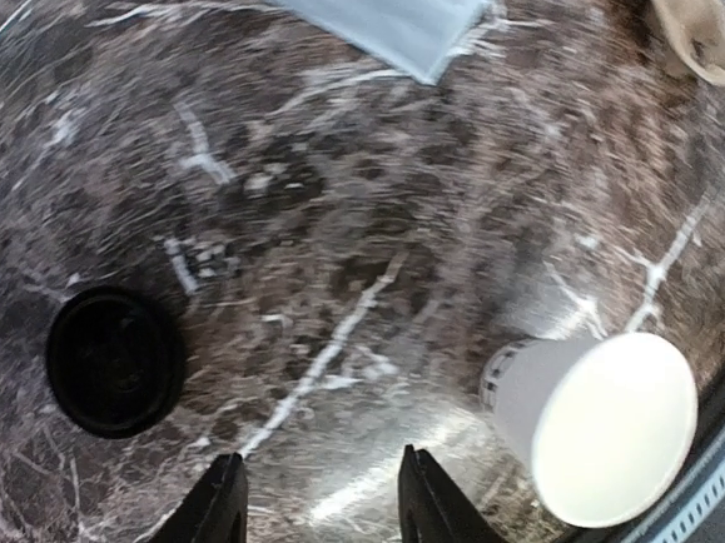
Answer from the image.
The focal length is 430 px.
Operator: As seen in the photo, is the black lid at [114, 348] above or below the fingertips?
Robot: above
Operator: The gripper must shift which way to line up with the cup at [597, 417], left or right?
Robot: right
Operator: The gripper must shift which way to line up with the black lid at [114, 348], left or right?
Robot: left
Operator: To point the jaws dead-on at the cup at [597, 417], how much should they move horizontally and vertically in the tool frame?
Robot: 0.110 m right, 0.031 m down
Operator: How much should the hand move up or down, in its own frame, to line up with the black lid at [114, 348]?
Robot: 0.073 m down
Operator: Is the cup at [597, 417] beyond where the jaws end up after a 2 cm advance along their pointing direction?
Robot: yes
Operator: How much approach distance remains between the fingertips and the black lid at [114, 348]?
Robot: 0.135 m
